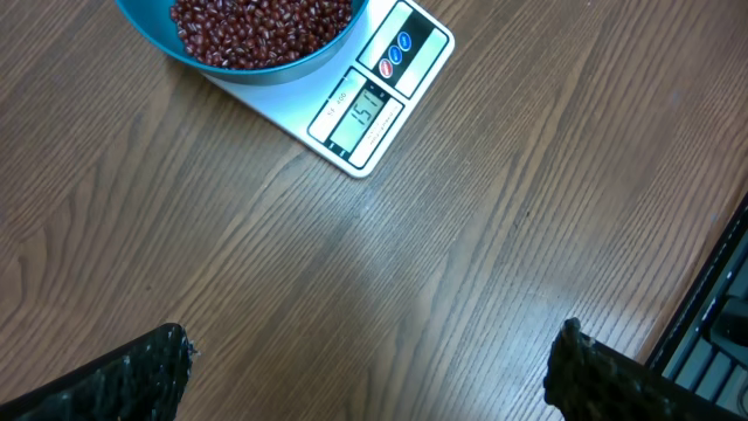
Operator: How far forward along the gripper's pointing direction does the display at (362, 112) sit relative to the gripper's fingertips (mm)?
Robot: about 246 mm
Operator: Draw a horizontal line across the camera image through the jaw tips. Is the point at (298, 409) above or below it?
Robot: below
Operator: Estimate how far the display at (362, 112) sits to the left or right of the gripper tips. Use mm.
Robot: 10 mm left
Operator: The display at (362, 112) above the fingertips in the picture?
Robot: yes
